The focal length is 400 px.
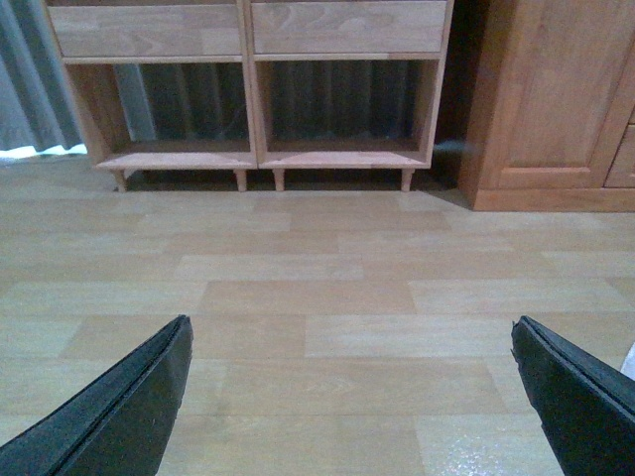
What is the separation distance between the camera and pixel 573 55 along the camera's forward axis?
3.436 ft

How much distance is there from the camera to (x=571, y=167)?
1.218 m

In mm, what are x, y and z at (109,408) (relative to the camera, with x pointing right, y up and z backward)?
(-37, -29, -69)

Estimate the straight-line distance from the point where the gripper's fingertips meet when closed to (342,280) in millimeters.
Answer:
876

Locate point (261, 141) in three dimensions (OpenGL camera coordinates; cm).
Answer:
(-19.6, 35.2, -137.0)

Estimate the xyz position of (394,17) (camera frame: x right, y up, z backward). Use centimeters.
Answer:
(21.7, 64.2, -111.4)

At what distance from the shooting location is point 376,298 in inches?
35.89

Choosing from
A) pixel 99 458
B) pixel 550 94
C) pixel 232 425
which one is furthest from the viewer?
pixel 550 94

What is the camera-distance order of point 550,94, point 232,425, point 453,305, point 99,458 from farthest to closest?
point 550,94 > point 453,305 > point 232,425 > point 99,458

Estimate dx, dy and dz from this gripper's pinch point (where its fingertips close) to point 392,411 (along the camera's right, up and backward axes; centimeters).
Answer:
(11.8, -26.3, -56.6)

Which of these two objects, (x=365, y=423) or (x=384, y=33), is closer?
(x=365, y=423)

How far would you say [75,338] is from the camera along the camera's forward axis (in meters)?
0.804

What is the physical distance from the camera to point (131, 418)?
0.074m

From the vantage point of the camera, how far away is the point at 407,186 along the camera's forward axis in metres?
1.415

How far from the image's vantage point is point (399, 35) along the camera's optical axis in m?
1.140

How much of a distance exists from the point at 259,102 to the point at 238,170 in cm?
24.6

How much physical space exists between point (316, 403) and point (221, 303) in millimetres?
336

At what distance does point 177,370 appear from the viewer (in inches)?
3.59

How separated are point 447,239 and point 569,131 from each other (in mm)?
494

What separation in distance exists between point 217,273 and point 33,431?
0.958m

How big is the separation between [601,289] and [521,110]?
1.767ft

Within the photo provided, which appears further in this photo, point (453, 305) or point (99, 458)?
point (453, 305)

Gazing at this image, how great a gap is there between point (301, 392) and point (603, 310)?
701 millimetres

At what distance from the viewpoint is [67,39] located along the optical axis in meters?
1.168

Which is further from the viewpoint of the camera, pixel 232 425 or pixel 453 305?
pixel 453 305

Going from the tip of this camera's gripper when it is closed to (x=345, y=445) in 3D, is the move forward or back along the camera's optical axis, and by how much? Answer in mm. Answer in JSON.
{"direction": "forward", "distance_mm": 515}

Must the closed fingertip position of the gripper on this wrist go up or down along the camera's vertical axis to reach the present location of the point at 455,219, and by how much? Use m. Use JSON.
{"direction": "up", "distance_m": 0.095}
